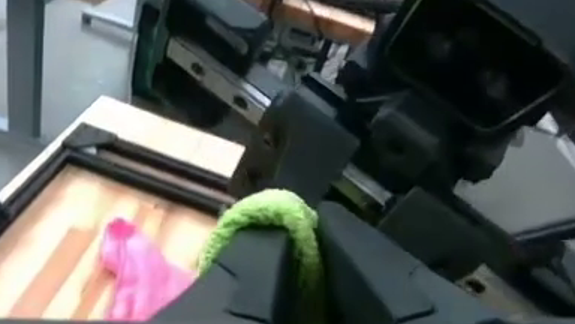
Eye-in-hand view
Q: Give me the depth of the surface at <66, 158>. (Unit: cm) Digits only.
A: 69
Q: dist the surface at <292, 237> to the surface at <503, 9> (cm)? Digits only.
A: 8
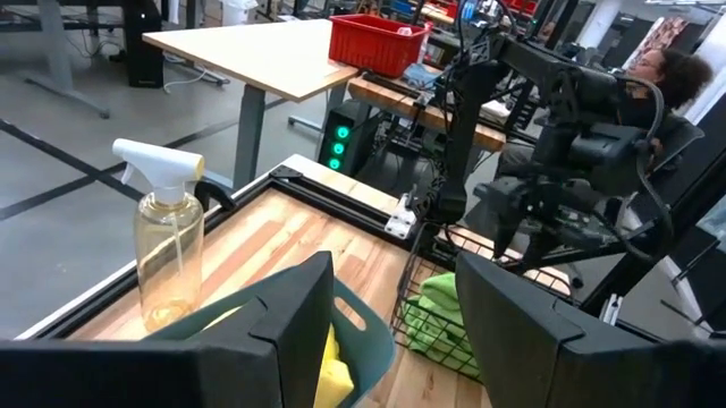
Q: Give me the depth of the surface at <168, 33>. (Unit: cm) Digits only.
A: 170
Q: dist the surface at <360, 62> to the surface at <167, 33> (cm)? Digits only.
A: 97
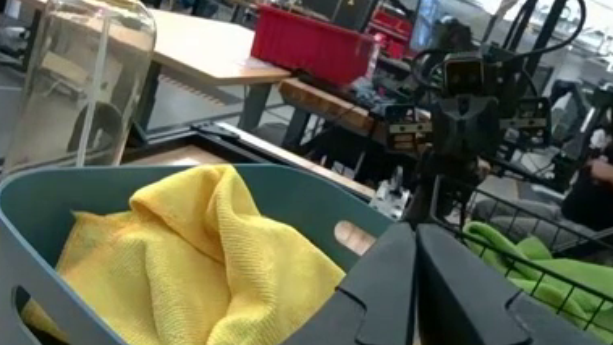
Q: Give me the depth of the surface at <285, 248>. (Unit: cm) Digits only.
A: 32
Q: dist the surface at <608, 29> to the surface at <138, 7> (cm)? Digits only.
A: 559
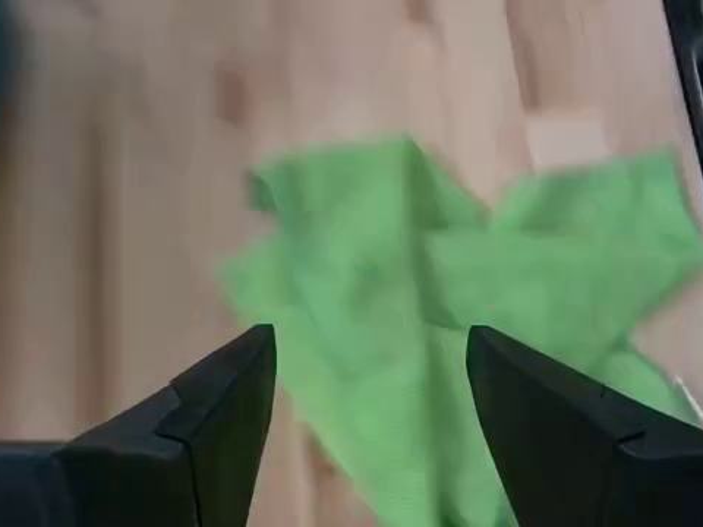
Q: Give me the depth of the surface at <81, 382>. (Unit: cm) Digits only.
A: 23
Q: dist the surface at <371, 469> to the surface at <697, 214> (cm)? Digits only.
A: 23
